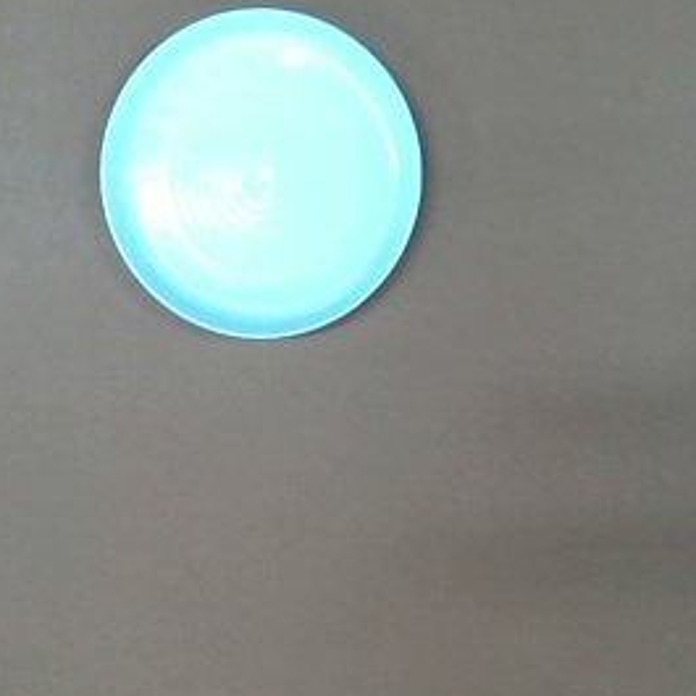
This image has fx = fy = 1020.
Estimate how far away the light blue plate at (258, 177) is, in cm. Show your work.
True size ≈ 18.6 cm
Edge pixels: (261, 9), (261, 337)
Size in pixels = 337 − 9 = 328 px
Depth = focal length × true size / size in pixels = 1020 × 18.6 / 328 = 57.8 cm
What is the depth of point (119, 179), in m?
0.590
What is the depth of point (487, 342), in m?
0.615
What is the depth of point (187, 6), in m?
0.589
